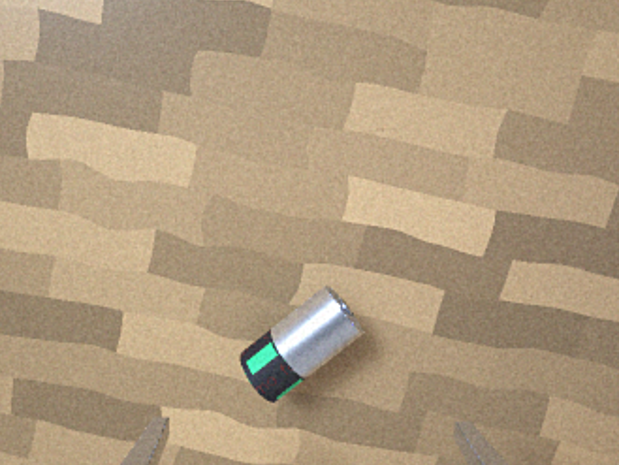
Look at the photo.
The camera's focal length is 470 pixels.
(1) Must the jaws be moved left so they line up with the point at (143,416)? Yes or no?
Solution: Yes
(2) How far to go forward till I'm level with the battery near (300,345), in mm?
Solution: 44
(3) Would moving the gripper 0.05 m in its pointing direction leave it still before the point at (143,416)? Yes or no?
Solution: Yes
